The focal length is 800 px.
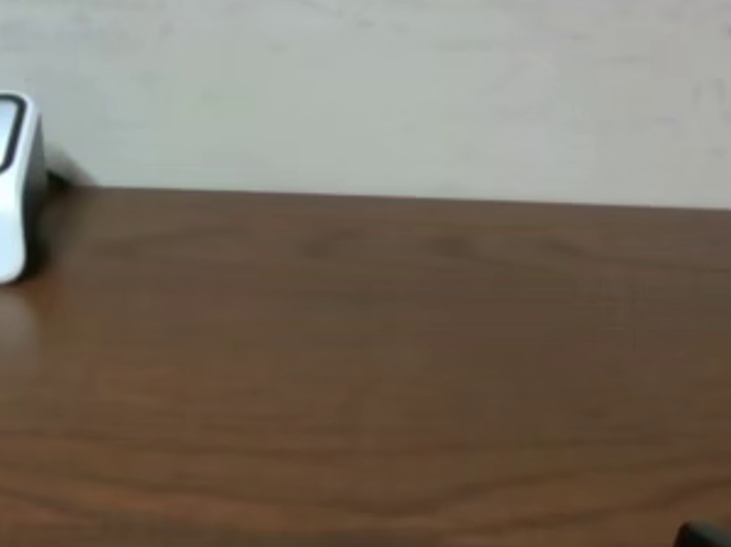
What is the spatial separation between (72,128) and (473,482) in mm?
402

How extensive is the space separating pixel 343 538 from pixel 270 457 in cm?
5.5

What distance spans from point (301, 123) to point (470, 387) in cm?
26.4

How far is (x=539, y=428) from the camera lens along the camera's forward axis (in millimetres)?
381

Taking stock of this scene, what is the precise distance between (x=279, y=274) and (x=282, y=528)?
210 mm

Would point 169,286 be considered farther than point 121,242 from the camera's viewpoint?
No

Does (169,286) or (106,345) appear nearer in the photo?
(106,345)

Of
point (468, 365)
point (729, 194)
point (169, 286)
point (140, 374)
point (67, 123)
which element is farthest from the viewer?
point (729, 194)

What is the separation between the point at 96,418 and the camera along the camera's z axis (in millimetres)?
357

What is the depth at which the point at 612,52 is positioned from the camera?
57.6cm

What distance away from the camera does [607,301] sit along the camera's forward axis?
1.622 ft

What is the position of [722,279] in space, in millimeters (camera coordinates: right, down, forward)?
(218, 5, 528)

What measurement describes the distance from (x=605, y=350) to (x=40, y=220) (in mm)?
376

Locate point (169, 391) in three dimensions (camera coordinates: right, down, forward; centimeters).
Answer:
(-9.7, 5.9, 38.1)

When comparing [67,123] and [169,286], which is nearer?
[169,286]

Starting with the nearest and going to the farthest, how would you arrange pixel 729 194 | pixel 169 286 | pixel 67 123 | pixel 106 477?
pixel 106 477
pixel 169 286
pixel 67 123
pixel 729 194

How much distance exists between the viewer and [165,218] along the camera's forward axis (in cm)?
55.5

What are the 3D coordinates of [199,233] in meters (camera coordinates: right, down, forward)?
(-0.115, -0.027, 0.538)

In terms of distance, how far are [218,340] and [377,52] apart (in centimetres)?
25.0

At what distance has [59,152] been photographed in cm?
58.3

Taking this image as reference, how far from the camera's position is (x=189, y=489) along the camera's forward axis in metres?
0.323

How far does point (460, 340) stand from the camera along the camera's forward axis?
443 mm

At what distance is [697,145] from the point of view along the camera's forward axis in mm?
611
